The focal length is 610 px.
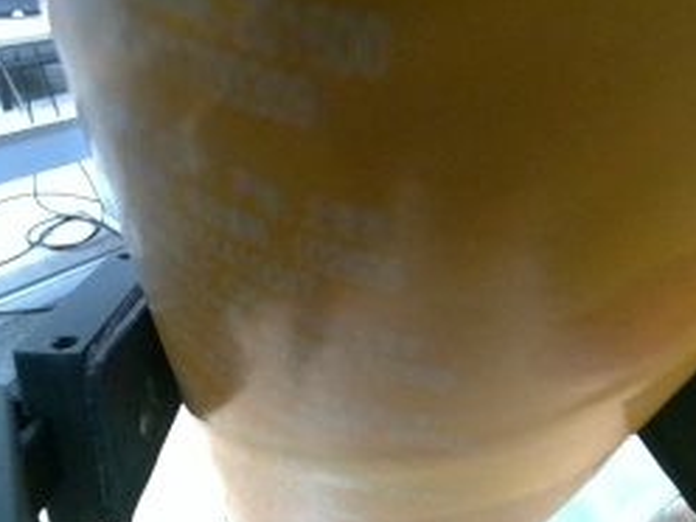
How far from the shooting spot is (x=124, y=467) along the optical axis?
0.271ft

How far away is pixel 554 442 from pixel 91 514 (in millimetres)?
61

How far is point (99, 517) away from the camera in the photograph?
0.081 meters

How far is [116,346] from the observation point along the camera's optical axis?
7.9 centimetres

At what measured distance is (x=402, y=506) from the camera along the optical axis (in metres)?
0.076

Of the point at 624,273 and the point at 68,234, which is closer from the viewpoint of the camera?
the point at 624,273

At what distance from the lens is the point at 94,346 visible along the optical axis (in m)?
0.078

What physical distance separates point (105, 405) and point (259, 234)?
0.129ft

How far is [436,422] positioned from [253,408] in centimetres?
2.2

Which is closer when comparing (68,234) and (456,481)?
(456,481)

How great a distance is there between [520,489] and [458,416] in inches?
0.88

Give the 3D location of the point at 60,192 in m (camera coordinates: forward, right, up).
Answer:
(2.229, -1.043, 0.248)

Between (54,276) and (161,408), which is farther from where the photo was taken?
(54,276)

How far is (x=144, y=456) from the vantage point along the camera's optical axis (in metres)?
0.088

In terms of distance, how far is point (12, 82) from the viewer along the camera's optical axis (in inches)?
103.98

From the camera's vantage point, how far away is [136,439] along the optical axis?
0.085 metres

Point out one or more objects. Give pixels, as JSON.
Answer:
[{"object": "orange canister", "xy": [492, 228]}]

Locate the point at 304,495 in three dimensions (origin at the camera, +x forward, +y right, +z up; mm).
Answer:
(79, -6, -31)
